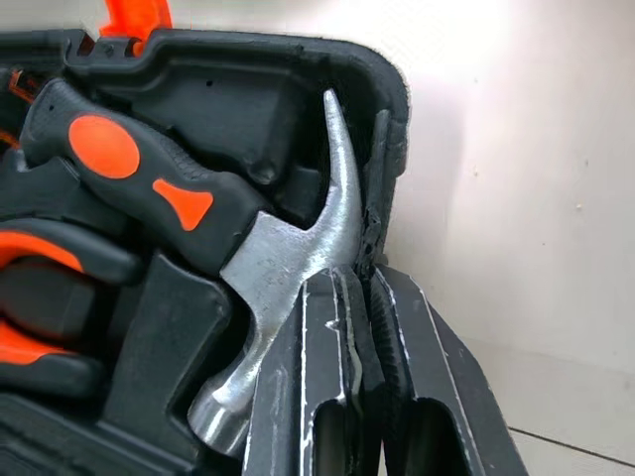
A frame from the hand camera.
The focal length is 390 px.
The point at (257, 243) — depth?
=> Approximately 0.105 meters.
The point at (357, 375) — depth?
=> Approximately 0.062 meters.
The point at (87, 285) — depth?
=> Approximately 0.134 meters.
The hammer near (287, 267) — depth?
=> Approximately 0.102 meters.
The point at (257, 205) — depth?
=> Approximately 0.107 meters.
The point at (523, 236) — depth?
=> Approximately 0.140 meters.
